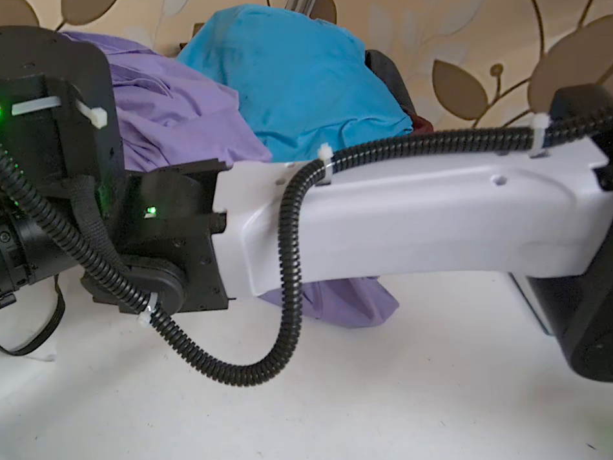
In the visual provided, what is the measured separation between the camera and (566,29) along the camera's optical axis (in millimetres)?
708

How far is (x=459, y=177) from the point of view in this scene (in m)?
0.21

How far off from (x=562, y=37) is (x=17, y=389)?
0.77 metres

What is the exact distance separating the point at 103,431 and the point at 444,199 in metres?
0.24

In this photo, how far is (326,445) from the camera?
1.100 ft

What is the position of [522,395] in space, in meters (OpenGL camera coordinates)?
(0.202, -0.154, -0.475)

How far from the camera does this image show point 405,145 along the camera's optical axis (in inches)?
8.33

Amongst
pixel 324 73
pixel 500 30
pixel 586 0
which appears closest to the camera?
pixel 324 73

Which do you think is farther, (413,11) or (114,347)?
(413,11)

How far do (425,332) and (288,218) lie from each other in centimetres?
33.0

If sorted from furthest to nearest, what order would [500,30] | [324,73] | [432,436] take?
[500,30] > [324,73] > [432,436]

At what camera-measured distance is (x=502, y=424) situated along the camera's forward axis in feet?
1.43

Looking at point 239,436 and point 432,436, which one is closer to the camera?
point 239,436

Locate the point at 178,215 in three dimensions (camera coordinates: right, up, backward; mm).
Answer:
(-60, 6, -194)

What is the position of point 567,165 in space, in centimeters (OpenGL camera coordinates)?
(10.3, 2.3, -21.5)

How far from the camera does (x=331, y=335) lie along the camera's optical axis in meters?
0.41

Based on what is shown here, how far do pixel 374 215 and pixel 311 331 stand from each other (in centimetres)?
22.7

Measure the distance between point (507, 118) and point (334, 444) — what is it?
23.59 inches

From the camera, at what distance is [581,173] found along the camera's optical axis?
213mm

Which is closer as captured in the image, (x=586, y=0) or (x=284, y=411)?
(x=284, y=411)

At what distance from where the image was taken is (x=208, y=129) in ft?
1.51

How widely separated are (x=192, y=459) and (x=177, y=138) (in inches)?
11.03

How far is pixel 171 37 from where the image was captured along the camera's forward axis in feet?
2.15
